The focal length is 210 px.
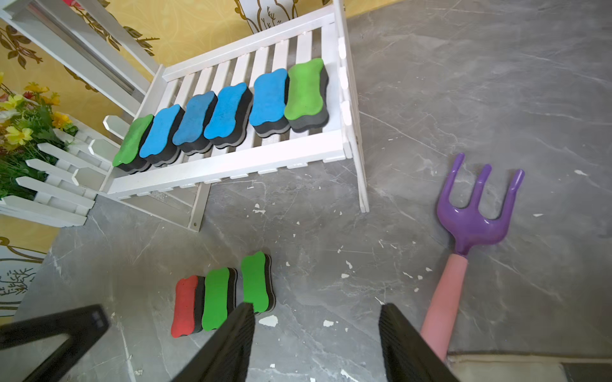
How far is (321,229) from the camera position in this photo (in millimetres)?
304

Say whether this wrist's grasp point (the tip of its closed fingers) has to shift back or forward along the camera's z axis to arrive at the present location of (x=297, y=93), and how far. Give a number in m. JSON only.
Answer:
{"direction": "forward", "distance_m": 0.109}

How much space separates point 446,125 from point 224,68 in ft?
1.083

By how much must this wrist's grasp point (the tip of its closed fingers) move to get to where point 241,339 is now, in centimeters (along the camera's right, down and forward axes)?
(-2.7, 0.1, -1.5)

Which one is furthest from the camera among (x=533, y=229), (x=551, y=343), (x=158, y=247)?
(x=158, y=247)

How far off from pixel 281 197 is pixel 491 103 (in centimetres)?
33.1

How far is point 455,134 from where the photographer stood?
0.304 metres

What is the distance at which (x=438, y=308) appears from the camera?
21.5 centimetres

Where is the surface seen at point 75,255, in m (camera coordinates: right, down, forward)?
(-0.487, 0.120, 0.440)

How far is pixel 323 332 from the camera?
0.250 metres

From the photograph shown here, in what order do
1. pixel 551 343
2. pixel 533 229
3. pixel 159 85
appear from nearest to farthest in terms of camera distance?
pixel 551 343 < pixel 533 229 < pixel 159 85

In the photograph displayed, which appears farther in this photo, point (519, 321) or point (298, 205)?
point (298, 205)

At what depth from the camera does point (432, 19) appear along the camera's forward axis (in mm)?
413

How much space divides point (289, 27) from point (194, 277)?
1.149 ft

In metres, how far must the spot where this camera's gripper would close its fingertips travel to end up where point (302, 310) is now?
0.192

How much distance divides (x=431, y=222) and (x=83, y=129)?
0.710 meters

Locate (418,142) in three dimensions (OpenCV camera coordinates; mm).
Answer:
(156, -68, 315)

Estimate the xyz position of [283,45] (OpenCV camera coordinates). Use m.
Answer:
(-0.037, -0.183, 0.285)

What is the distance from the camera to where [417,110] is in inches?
13.31

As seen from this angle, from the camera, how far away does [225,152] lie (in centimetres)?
23.0

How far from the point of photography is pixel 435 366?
6.2cm

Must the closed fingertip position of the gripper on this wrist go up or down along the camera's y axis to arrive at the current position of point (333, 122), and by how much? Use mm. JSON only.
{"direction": "up", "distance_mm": 111}

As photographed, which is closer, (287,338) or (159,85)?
(287,338)

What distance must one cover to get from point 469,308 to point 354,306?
11.7cm

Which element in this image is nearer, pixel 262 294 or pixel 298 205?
pixel 262 294

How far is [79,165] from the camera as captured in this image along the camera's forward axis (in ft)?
1.566

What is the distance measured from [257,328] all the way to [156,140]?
244mm
